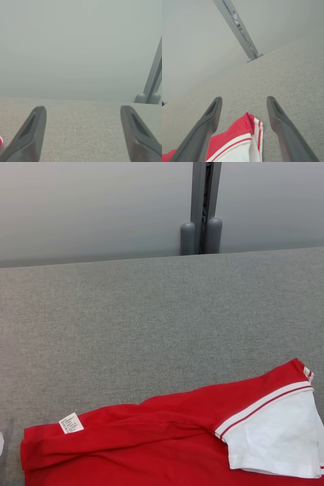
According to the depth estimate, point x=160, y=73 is 77.2 cm from the camera.
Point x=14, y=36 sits 66.1 cm from the camera.
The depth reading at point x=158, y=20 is 65.7 cm.
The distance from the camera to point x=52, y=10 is 62.4 cm.
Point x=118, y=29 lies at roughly 66.5 cm from the camera.
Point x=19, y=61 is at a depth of 70.7 cm.
